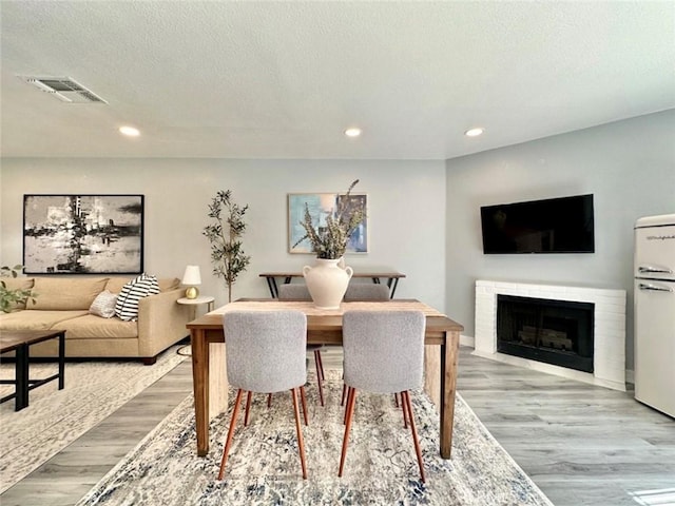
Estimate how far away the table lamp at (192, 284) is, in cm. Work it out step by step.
Edges: (191, 265), (191, 299)
True span ≈ 41.9 cm
Apparent span = 299 - 265 = 34 px
Focal length ≈ 300 px
Distance = focal length * true span / apparent span = 300 * 41.9 / 34 = 369.7 cm
